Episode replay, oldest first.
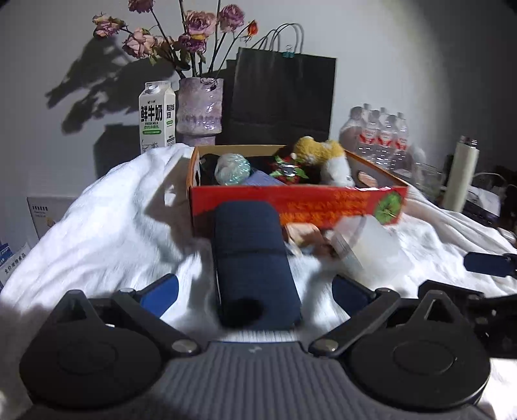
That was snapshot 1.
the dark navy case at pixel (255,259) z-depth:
0.207 m
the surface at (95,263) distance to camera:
0.232 m
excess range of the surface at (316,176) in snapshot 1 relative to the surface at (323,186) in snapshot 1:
0.155 m
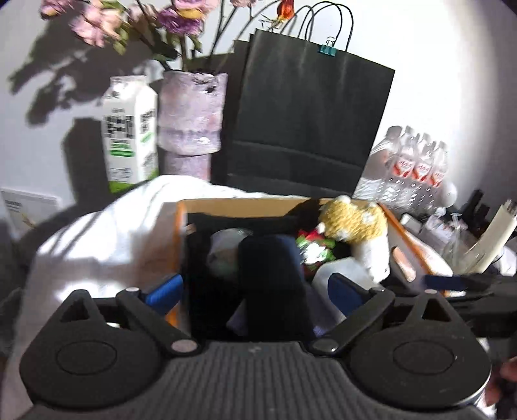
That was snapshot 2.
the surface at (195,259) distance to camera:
0.284 m
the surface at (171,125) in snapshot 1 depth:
0.542 m
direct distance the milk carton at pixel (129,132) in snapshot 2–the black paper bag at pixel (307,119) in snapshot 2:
0.294 m
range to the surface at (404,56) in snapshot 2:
0.367 m
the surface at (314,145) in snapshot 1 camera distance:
0.439 m
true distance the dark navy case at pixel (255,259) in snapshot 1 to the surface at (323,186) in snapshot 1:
0.137 m
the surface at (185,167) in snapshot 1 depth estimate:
0.445 m
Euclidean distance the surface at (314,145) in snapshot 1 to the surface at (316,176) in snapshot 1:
0.060 m
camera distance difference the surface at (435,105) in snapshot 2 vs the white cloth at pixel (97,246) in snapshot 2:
0.186 m
